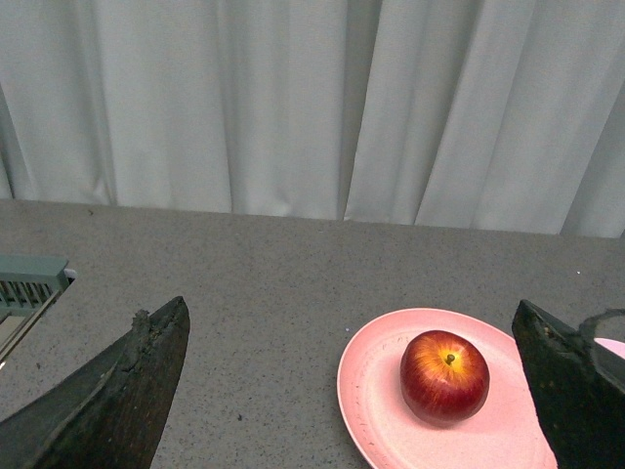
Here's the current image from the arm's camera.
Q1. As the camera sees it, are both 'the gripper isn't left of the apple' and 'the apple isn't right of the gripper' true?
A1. no

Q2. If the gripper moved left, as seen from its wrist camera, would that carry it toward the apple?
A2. no

